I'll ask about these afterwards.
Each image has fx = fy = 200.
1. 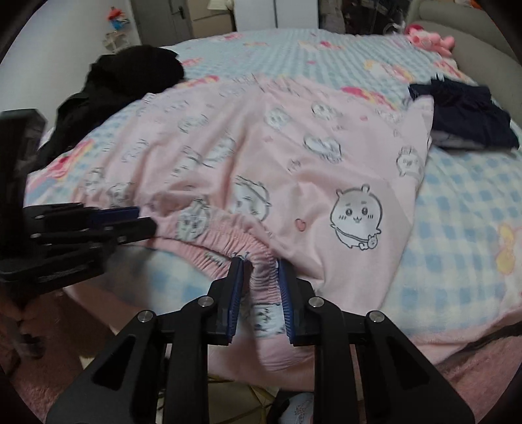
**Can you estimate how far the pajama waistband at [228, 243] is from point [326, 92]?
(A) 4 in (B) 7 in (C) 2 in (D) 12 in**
D

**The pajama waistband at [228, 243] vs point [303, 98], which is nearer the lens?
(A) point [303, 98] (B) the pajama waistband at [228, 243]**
B

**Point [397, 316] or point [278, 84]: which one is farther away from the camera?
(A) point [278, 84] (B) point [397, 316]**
A

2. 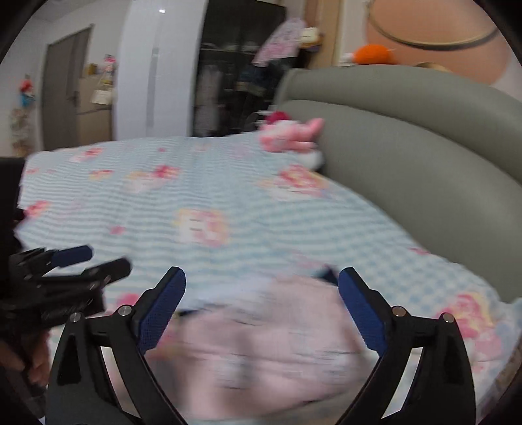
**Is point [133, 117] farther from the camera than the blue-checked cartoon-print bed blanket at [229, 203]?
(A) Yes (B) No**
A

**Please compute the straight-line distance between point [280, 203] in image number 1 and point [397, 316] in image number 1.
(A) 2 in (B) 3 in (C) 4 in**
C

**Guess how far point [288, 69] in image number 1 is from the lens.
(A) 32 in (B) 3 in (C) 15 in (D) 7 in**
C

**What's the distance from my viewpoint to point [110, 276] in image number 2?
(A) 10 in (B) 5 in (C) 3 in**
B

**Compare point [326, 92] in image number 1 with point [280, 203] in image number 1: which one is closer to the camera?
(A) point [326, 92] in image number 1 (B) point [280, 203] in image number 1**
B

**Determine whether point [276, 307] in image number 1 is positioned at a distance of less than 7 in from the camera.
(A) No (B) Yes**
B

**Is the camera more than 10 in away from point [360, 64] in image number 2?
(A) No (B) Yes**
B

